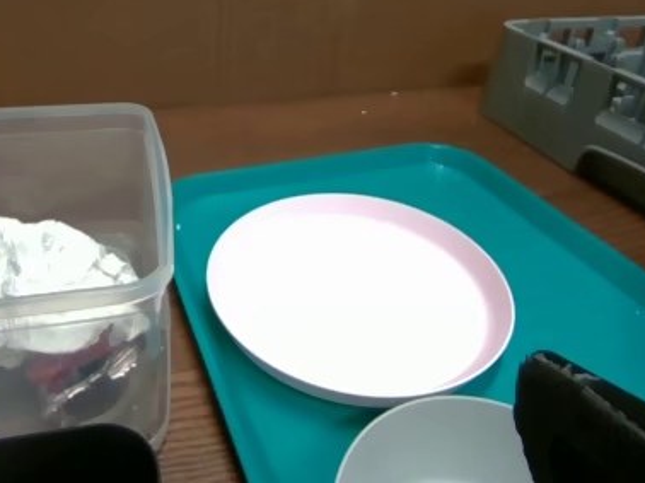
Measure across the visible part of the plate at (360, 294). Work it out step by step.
Actual size ≈ 18.2 cm
Opposite edges: (210, 300), (512, 300)
Size in pixels = 512 − 210 = 302 px
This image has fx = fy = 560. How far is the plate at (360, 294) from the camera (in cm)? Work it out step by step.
Depth = focal length × actual size / size in pixels = 560 × 18.2 / 302 = 33.7 cm
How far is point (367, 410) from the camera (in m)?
0.29
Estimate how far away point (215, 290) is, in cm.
33.3
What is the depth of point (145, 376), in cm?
24.2
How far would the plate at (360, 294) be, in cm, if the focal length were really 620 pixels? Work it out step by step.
Depth = focal length × actual size / size in pixels = 620 × 18.2 / 302 = 37.4 cm
